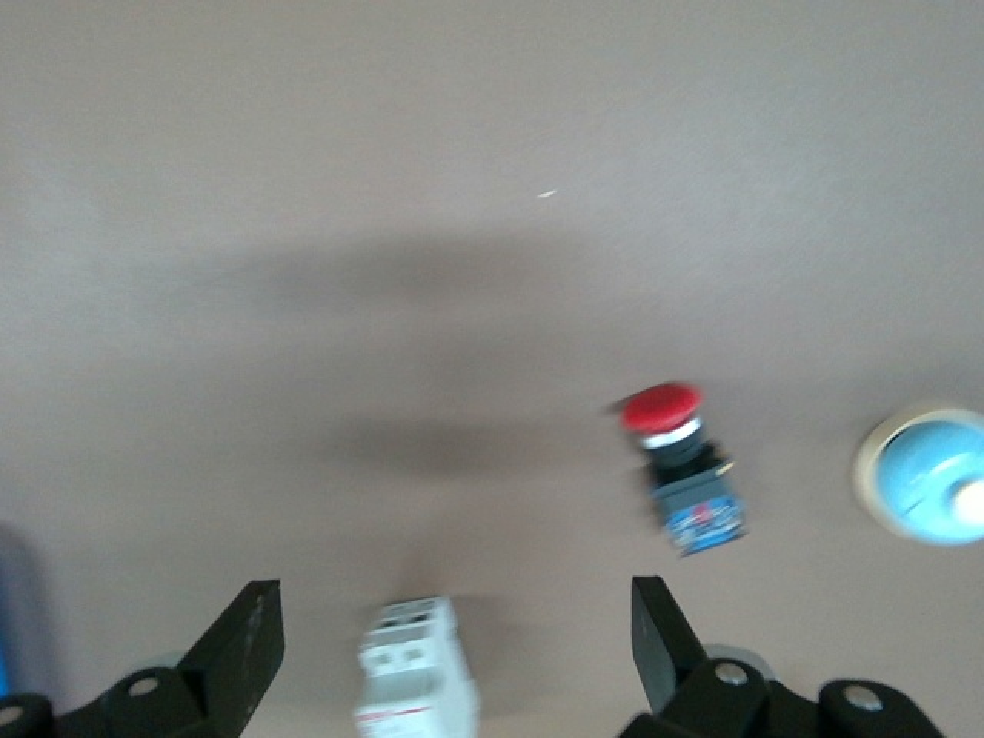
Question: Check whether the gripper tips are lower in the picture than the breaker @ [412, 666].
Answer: No.

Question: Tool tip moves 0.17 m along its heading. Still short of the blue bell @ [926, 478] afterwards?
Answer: no

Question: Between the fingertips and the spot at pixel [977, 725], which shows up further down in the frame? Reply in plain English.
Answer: The spot at pixel [977, 725] is further down in the frame.

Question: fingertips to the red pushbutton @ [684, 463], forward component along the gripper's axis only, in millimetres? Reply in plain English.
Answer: Looking down the gripper's axis, the fingertips are behind the red pushbutton @ [684, 463] by 120 mm.

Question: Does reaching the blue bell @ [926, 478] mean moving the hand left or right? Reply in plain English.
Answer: Aligning the TCP with the blue bell @ [926, 478] requires a shift to the right.

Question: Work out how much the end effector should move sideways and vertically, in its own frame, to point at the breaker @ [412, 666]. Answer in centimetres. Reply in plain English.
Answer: The alignment correction needed for the breaker @ [412, 666] in the end effector's frame is 3.0 cm left and 10.6 cm down.

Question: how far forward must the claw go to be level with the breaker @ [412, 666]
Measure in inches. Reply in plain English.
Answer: Along where the gripper points, the separation between its tips and the breaker @ [412, 666] is 5.0 in.

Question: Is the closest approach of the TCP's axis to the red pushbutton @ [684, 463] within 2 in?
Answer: no

